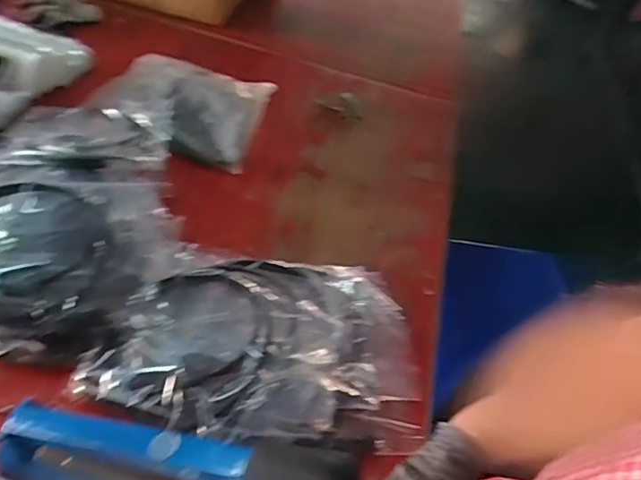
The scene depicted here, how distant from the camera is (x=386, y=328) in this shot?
2.449 feet

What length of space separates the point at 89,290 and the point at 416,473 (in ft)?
1.535

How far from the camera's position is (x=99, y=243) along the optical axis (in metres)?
0.693

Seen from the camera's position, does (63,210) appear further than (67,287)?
Yes

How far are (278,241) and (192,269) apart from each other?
0.615 ft

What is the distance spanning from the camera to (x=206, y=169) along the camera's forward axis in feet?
3.043

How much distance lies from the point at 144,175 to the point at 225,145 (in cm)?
17.4

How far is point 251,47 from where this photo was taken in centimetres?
129.4

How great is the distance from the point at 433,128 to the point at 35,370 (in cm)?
91.3

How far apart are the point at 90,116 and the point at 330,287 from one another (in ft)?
1.931

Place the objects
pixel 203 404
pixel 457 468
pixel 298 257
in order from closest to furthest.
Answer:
1. pixel 457 468
2. pixel 203 404
3. pixel 298 257

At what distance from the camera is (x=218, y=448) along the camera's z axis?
0.426 metres

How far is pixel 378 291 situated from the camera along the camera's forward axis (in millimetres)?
780

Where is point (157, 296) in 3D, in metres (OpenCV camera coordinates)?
(-0.224, 0.078, 0.678)

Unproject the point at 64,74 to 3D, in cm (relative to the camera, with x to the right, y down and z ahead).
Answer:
(-53.6, -34.8, 102.2)

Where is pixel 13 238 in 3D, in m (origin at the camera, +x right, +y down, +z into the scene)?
(-0.421, -0.002, 0.664)

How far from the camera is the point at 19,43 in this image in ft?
3.308

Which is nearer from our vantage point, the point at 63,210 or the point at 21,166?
the point at 63,210

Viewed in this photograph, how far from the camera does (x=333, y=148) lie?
1.031 metres

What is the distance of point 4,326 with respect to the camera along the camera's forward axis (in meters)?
0.598

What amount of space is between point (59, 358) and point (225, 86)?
0.654 m

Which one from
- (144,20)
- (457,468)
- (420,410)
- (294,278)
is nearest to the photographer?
(457,468)

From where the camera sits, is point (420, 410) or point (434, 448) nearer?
point (434, 448)
